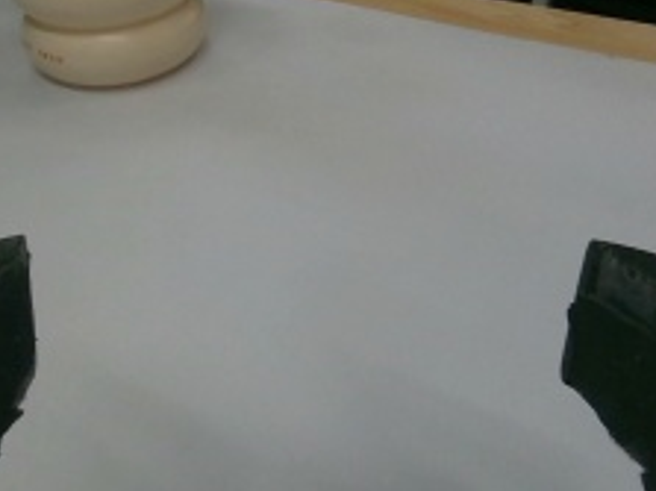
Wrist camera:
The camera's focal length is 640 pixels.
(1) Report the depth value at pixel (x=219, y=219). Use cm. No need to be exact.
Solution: about 25 cm
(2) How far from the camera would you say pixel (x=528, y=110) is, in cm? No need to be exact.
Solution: about 32 cm
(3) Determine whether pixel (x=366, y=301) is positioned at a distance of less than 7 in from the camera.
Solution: no
